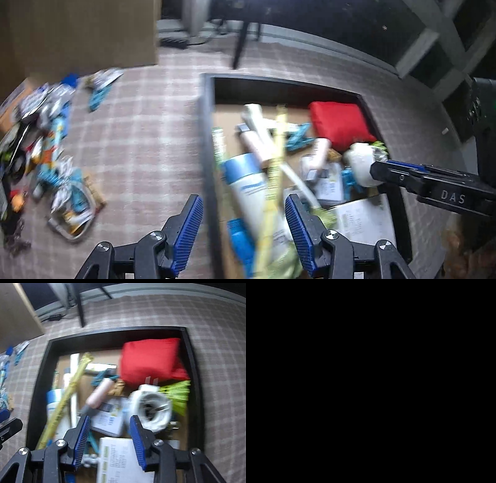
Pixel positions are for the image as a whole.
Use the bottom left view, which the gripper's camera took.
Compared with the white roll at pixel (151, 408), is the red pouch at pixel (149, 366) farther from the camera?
yes

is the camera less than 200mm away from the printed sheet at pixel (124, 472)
yes

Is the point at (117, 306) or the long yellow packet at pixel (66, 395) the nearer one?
the long yellow packet at pixel (66, 395)

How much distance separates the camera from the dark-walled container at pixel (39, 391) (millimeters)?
227mm

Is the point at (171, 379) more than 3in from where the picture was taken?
yes

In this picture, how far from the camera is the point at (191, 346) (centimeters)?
19.8cm

